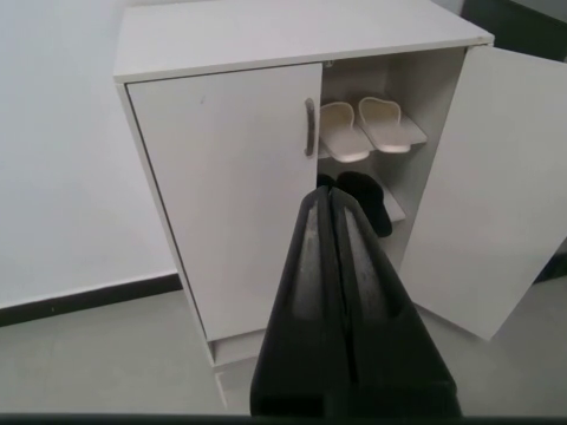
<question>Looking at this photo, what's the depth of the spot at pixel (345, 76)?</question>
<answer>roughly 0.868 m</answer>
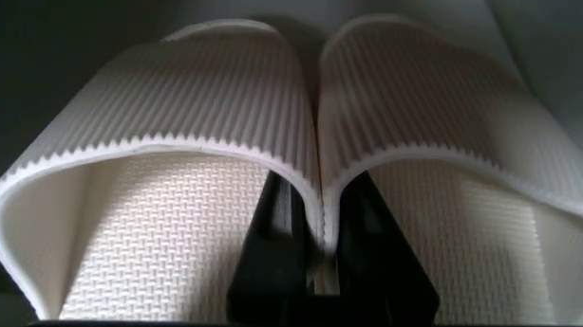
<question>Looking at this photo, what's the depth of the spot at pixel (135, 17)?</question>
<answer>roughly 0.259 m</answer>
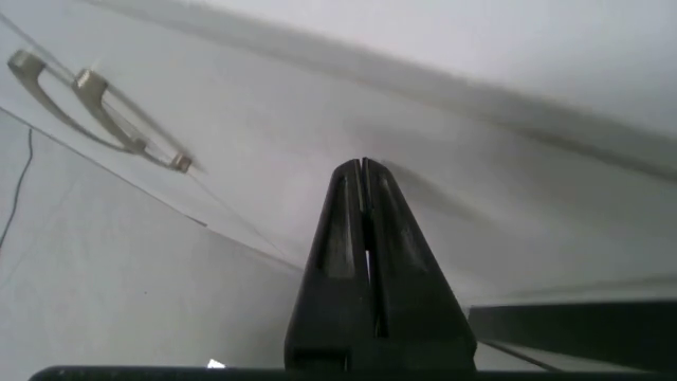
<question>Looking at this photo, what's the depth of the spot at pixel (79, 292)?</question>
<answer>roughly 0.939 m</answer>
